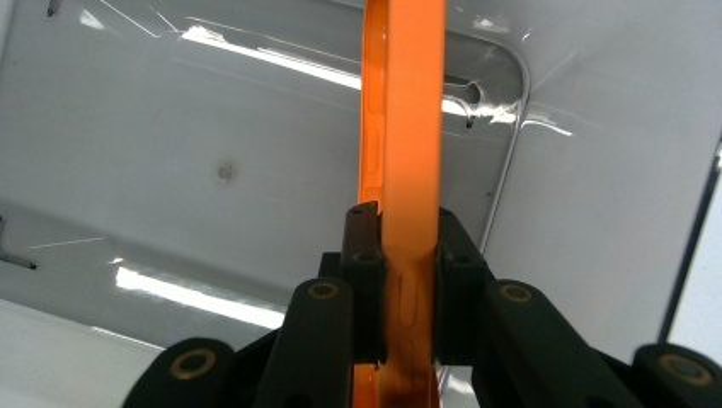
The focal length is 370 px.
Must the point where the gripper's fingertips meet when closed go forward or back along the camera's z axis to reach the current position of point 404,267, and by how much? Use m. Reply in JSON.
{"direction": "back", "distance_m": 0.037}

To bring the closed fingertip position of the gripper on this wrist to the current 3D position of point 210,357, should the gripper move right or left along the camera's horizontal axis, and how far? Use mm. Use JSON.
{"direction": "left", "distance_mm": 32}

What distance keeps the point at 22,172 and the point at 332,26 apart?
151 millimetres

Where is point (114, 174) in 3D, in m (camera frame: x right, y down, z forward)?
(-0.107, -0.013, 0.161)

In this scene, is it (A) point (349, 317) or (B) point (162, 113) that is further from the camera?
(B) point (162, 113)

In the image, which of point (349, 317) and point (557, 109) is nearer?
point (349, 317)

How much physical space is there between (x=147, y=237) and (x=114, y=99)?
2.43 inches

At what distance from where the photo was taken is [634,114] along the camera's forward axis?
5.83 inches

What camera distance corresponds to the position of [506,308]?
0.207 ft

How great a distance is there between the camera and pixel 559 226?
15.1 centimetres

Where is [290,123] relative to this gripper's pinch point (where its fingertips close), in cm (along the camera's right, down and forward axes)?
(-3.8, -4.1, 4.4)

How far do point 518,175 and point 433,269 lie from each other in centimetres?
9.4

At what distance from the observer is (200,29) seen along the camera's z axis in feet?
0.516

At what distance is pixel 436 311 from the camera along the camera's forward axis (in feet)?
0.242

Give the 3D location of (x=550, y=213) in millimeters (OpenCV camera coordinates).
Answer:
(78, 4, 151)

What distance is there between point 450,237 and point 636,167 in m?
0.115

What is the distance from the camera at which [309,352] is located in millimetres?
53

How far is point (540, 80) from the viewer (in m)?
0.150

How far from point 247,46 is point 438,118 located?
116mm

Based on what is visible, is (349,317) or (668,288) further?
(668,288)

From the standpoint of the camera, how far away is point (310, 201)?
6.14 inches

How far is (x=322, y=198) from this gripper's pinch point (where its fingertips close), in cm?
5.1

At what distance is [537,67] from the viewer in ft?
0.491

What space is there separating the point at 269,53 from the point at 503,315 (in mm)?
140

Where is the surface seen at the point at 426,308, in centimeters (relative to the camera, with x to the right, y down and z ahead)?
(1.3, 2.1, 7.6)
